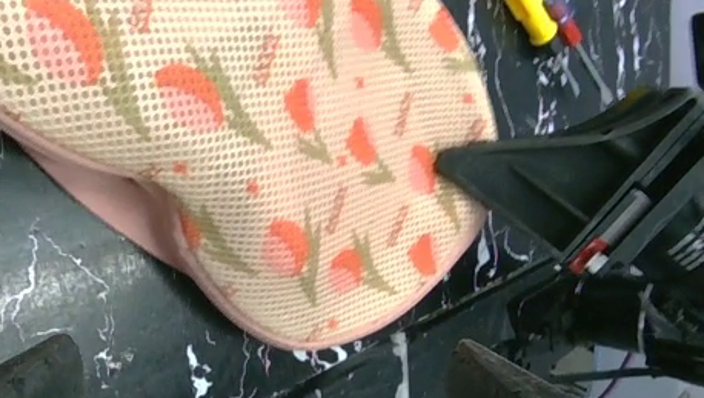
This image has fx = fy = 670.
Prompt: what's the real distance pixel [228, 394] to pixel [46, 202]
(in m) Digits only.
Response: 0.129

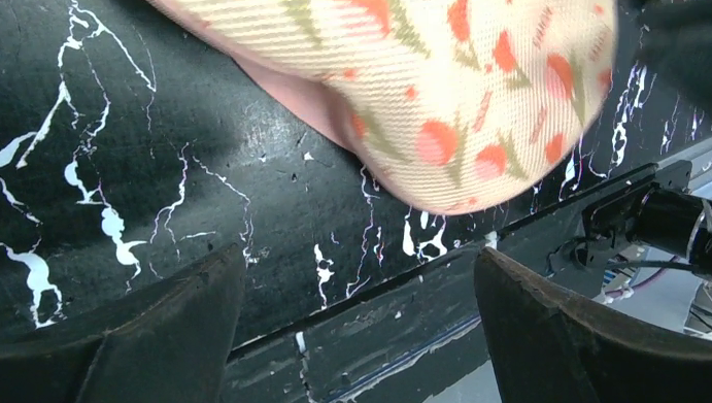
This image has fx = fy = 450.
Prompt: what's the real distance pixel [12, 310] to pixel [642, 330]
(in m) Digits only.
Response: 0.222

